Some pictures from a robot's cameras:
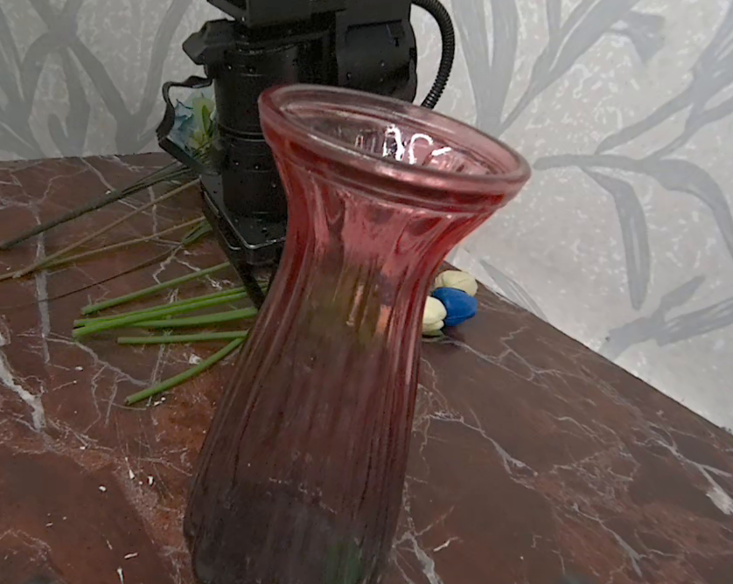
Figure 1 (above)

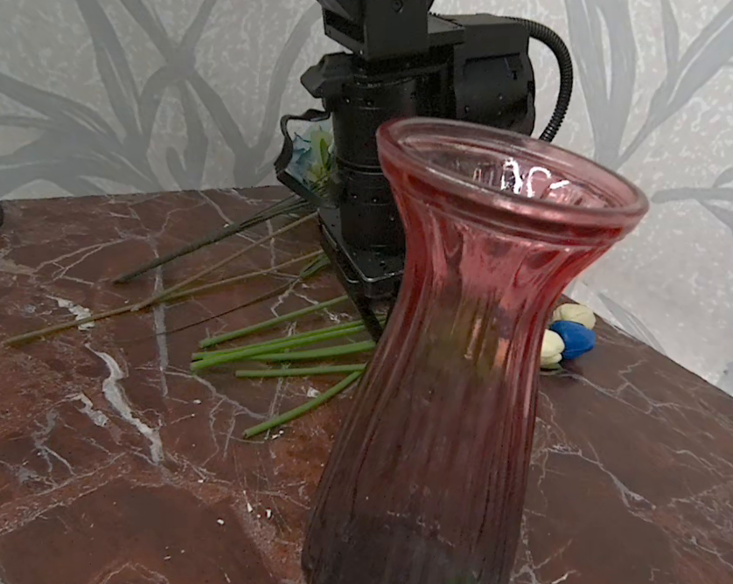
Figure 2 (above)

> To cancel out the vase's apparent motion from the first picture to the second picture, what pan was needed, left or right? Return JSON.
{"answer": "right"}
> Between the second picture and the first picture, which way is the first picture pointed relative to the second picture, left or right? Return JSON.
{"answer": "right"}
